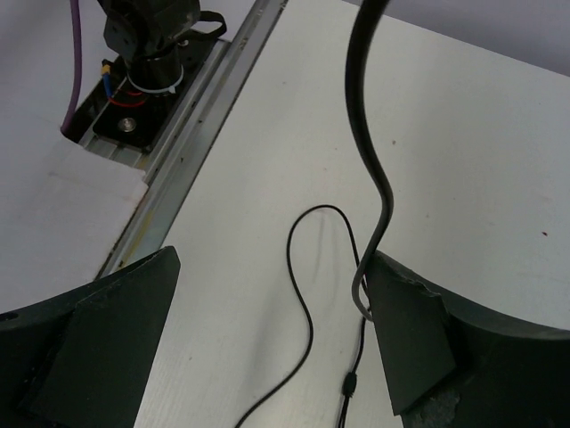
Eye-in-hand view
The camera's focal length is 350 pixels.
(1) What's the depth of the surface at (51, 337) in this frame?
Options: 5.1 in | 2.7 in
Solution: 2.7 in
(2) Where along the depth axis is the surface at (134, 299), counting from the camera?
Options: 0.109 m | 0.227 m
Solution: 0.109 m
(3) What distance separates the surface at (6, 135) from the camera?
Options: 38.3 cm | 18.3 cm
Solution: 38.3 cm
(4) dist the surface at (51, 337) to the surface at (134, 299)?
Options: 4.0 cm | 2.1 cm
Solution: 4.0 cm
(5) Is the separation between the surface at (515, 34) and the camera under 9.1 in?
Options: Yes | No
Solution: No
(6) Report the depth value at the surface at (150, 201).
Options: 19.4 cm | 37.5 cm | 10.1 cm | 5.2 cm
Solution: 37.5 cm
